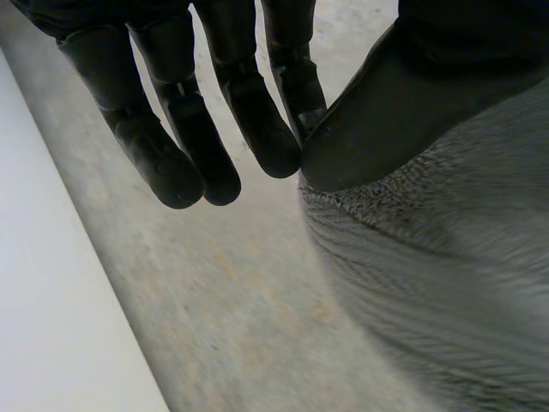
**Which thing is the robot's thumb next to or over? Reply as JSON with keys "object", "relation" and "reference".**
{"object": "robot thumb", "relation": "next to", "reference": "grey textured object"}

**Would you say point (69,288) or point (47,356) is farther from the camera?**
point (69,288)

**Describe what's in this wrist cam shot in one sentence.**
A black robotic hand reaches in from the top, with a grey ribbed or textile-looking object at the right, a mottled grey-beige floor below and a plain white surface along the left edge.

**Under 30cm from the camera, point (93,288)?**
no

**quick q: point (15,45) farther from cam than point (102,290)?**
yes

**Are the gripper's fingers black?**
Yes, they're black.

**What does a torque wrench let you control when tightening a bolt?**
The tightening torque applied.

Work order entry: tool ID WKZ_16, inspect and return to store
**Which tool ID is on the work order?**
WKZ_16

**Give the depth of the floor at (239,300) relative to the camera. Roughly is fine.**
approx. 62cm

